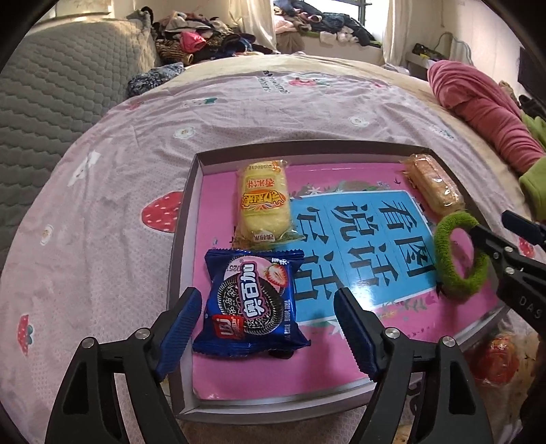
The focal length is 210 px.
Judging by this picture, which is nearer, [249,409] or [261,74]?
[249,409]

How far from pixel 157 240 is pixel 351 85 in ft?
1.915

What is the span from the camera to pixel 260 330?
0.109 m

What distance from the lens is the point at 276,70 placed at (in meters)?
0.511

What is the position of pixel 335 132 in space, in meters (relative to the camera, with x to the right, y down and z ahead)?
(0.092, -0.143, 0.262)

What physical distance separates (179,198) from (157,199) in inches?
1.08

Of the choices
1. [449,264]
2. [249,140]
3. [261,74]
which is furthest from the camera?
[261,74]

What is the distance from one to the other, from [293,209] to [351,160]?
0.340ft

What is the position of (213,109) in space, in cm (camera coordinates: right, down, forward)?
(-10.0, -22.0, 31.7)

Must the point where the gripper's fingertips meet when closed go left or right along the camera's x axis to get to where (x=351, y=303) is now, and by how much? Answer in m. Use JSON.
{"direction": "right", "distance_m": 0.040}

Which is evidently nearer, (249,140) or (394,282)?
(394,282)

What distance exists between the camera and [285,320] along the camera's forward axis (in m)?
0.110

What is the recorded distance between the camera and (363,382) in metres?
0.104

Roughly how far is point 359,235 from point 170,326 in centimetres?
15.6

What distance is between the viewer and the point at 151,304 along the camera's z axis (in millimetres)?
141

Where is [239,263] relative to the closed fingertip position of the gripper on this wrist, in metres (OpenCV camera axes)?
(-0.019, -0.016, 0.002)

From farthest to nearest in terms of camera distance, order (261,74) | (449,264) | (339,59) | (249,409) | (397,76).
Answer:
1. (339,59)
2. (397,76)
3. (261,74)
4. (449,264)
5. (249,409)

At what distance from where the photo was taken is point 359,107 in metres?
0.319

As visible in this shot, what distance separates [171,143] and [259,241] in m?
0.220

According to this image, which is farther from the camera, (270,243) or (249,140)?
(249,140)

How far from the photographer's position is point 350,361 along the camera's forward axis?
0.115m

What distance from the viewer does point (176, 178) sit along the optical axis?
221 millimetres

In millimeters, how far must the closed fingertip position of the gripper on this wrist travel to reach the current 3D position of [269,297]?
12

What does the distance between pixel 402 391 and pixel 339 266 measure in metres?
0.117

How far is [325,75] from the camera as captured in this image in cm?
49.6

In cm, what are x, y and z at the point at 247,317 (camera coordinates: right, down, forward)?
(-1.3, 4.7, 11.3)

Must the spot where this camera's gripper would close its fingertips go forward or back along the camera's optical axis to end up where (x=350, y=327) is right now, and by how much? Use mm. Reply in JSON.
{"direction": "back", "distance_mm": 43}
